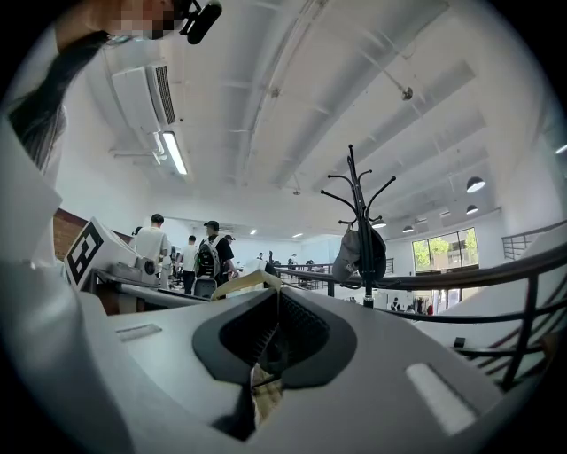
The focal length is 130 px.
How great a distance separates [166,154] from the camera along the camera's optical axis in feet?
6.021

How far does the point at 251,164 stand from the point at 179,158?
5.432 feet

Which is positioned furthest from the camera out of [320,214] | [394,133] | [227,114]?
[320,214]

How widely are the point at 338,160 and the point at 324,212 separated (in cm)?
203.5

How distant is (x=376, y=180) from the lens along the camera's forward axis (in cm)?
363.6

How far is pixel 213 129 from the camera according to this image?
2041mm

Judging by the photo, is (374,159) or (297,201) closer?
(374,159)

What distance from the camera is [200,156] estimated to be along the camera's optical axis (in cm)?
262.3

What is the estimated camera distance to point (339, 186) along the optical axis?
13.762 feet

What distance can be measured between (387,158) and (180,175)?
18.303 ft

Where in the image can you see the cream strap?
(237, 285)

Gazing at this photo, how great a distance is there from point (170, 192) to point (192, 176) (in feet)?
2.885

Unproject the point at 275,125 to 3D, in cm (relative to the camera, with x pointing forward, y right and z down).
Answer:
(217.8, -15.3, -185.7)

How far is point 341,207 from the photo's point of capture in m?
5.075

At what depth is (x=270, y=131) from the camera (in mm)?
2309

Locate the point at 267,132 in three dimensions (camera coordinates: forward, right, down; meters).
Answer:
(2.322, -0.317, -1.804)

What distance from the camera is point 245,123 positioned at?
203.3 centimetres

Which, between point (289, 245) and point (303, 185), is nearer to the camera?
point (303, 185)
